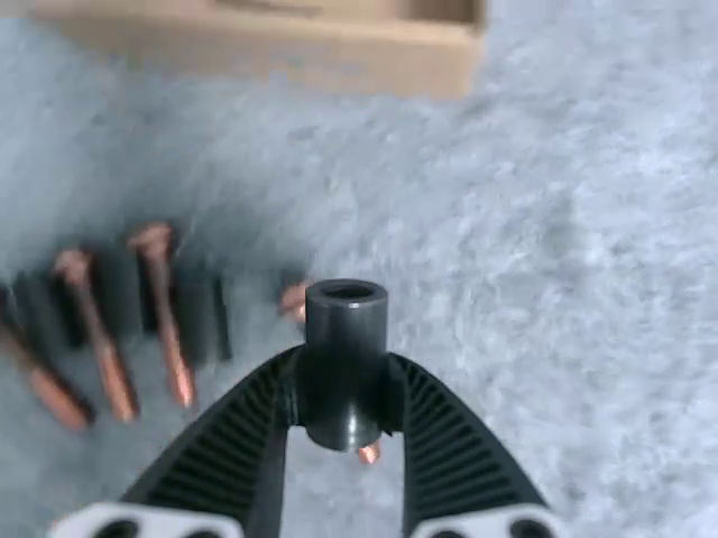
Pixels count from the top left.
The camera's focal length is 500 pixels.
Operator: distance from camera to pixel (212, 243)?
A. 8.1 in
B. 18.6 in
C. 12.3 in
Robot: A
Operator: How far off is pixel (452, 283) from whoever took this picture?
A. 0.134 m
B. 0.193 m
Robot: B
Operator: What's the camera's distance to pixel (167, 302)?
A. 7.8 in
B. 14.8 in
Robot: A
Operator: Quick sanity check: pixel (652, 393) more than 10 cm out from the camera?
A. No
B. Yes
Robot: B
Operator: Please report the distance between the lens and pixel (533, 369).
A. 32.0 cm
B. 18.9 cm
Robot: B
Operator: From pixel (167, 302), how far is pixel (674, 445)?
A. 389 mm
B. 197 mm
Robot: B
